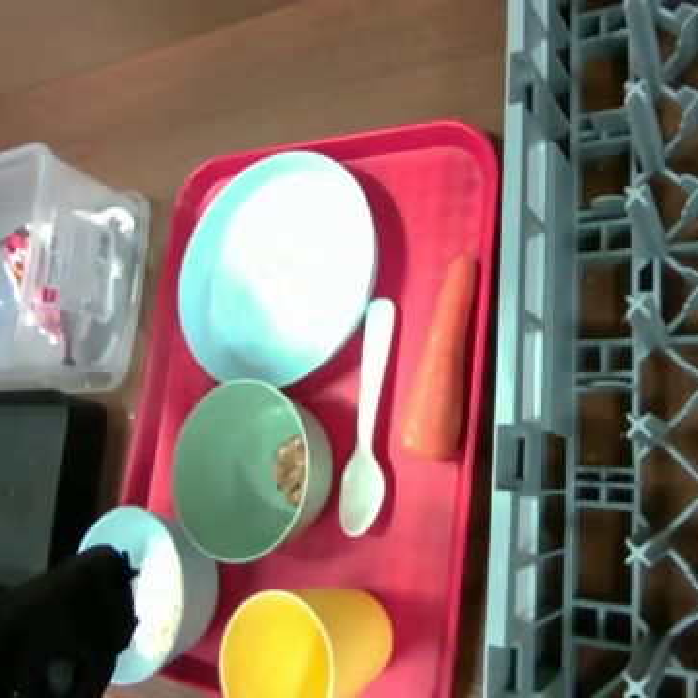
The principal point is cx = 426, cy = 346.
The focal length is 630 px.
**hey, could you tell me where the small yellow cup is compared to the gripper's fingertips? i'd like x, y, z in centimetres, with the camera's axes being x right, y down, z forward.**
(-6.7, 15.1, 27.9)

